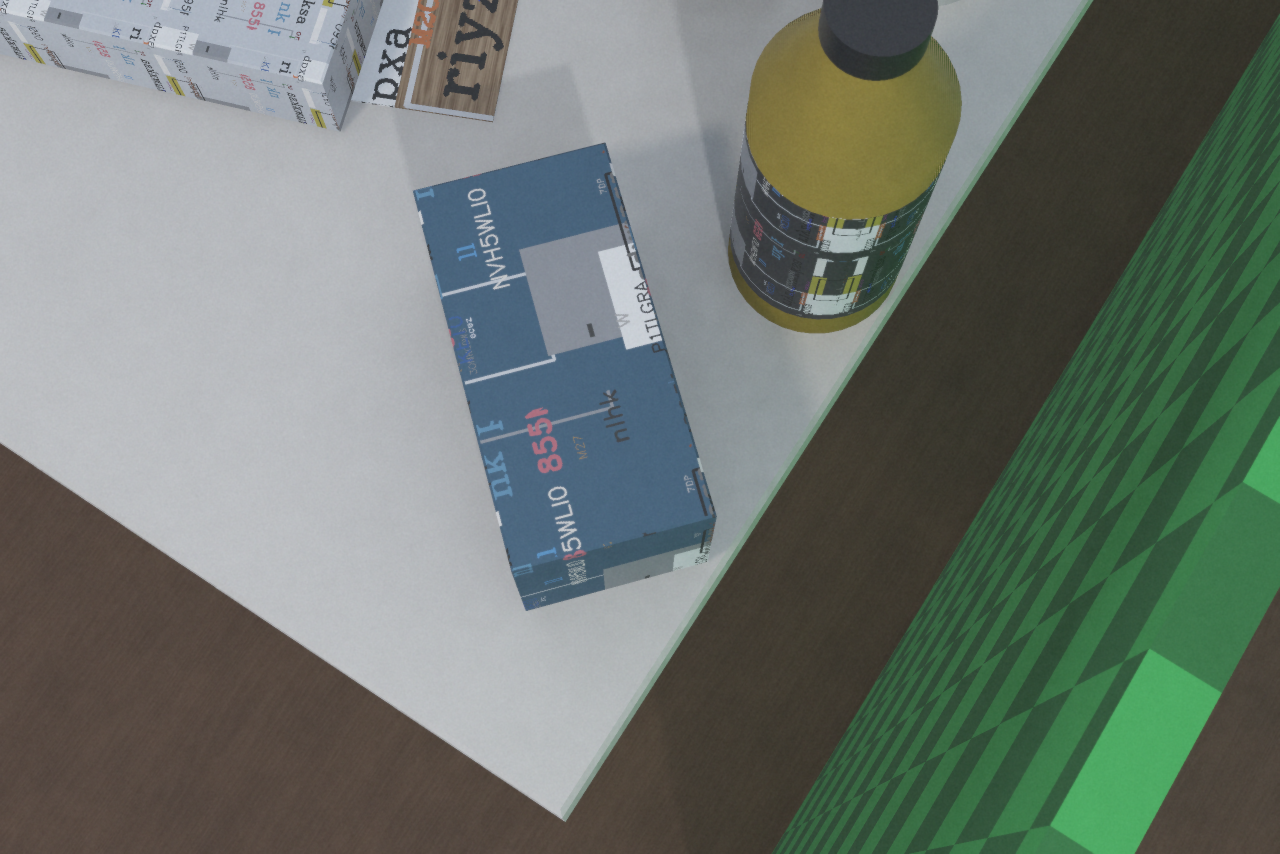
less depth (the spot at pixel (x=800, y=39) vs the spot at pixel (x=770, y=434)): spot at pixel (x=800, y=39)
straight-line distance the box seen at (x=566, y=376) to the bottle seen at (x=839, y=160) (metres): 0.107
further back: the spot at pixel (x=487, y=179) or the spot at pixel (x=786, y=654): spot at pixel (x=786, y=654)
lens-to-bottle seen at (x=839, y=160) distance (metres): 0.460
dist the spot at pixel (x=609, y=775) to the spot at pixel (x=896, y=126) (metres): 1.039
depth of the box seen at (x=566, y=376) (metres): 0.504
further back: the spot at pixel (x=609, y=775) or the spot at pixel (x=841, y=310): spot at pixel (x=609, y=775)
